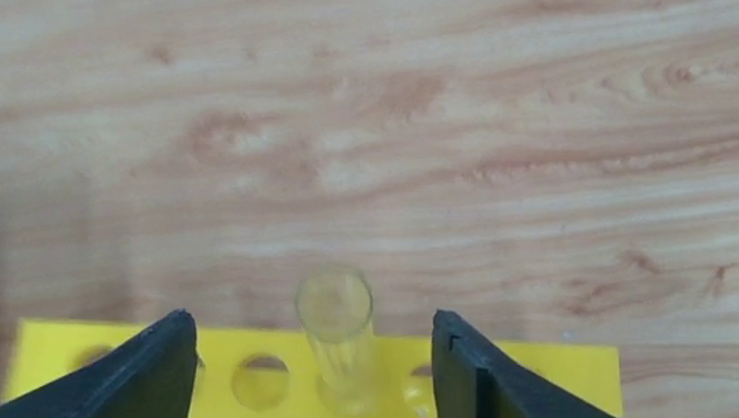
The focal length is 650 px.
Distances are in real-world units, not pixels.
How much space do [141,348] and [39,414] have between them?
3.0cm

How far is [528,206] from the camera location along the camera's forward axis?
1.180 ft

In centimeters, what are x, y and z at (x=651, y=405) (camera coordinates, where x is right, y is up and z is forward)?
(13.7, -9.6, 31.4)

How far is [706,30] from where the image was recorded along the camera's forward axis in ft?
1.323

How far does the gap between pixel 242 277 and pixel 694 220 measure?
0.806 ft

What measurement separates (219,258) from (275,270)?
0.105 ft

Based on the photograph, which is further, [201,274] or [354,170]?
[354,170]

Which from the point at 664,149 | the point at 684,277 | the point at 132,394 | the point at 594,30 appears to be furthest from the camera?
the point at 594,30

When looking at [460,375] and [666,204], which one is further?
[666,204]

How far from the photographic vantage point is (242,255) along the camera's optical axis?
1.155 ft

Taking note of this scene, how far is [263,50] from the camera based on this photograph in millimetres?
408

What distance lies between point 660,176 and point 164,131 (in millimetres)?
287

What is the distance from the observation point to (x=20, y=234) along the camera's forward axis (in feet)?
1.184

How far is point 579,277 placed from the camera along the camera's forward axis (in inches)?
13.44

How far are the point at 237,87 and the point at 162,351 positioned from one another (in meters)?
0.303

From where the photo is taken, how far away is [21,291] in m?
0.347

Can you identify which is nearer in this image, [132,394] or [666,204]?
[132,394]

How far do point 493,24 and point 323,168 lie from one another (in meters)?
0.143

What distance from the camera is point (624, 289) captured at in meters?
0.338

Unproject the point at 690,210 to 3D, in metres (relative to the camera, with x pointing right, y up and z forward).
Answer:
(0.173, -0.001, 0.356)

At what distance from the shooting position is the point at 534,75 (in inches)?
15.51

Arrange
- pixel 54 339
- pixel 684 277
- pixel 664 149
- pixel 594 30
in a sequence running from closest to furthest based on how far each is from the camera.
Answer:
pixel 54 339 < pixel 684 277 < pixel 664 149 < pixel 594 30

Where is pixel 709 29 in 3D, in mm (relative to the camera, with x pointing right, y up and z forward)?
(205, 108, 404)
